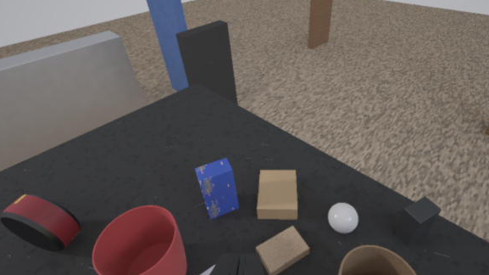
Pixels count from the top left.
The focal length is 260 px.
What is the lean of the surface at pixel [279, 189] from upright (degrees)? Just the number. 90
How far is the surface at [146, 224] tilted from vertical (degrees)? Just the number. 4
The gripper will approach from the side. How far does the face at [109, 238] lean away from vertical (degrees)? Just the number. 2
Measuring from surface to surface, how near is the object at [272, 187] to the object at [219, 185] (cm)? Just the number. 3.0
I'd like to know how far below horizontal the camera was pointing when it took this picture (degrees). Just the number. 40
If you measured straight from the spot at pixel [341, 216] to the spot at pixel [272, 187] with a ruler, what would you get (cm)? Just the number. 10.8
